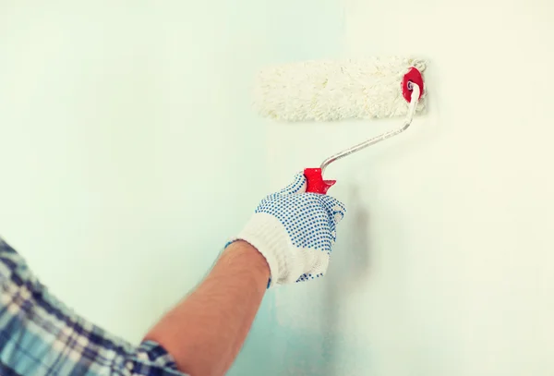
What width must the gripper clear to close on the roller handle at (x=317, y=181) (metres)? That'd be about 0.033 metres.
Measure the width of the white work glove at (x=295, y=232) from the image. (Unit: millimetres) Best guess: 111 millimetres.
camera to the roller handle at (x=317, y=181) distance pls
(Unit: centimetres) 101.8 centimetres.
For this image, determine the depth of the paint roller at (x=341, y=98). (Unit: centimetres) 103.9 centimetres.
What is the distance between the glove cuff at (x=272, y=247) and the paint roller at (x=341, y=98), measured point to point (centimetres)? The distance is about 24.8 centimetres.
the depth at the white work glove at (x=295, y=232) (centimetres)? I'd say 95.0 centimetres.
